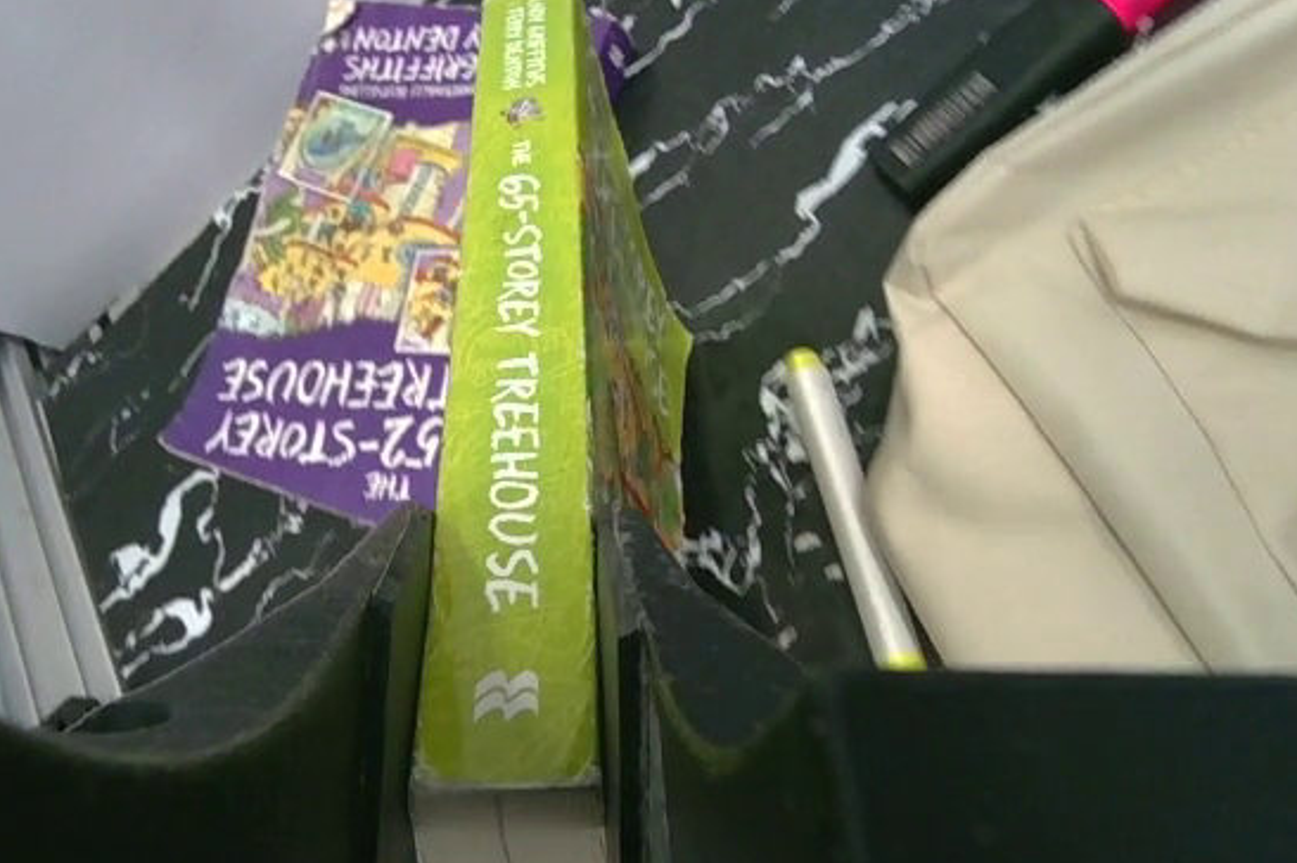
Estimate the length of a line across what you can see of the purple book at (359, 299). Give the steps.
Physical size ≈ 19.5 cm
Edge pixels: (289, 492), (466, 7)
Size in the image = sqrt((466 - 289)^2 + (492 - 7)^2) = 516 px
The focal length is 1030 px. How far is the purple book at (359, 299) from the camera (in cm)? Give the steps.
Depth = focal length * physical size / size in the image = 1030 * 19.5 / 516 = 38.9 cm
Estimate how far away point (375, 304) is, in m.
0.38
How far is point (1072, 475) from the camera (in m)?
0.25
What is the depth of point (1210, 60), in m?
0.23
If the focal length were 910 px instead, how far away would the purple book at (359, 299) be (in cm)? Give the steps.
Depth = focal length * physical size / size in the image = 910 * 19.5 / 516 = 34.4 cm
